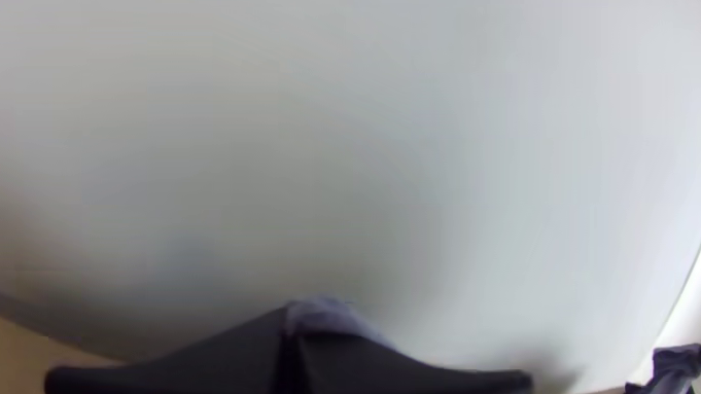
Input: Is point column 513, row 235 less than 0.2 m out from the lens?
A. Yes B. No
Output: B
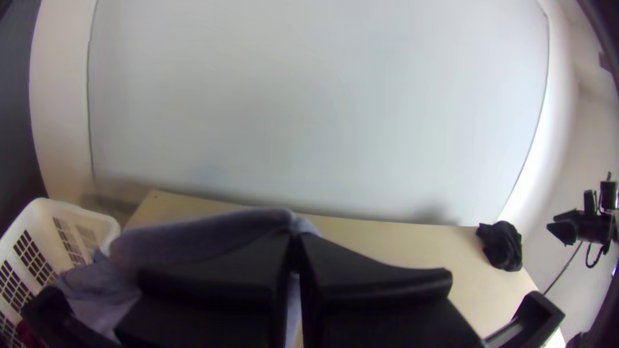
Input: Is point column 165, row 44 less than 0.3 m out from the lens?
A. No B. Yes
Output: A
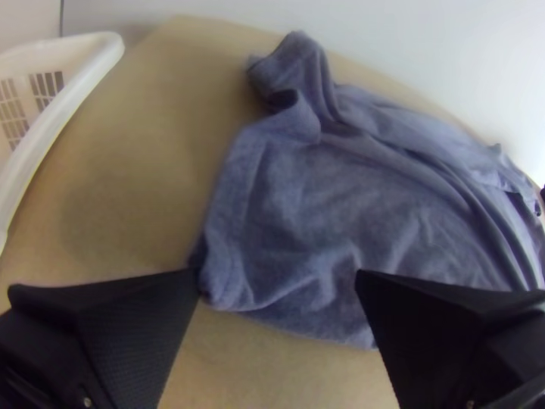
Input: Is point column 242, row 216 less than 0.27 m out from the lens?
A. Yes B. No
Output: A
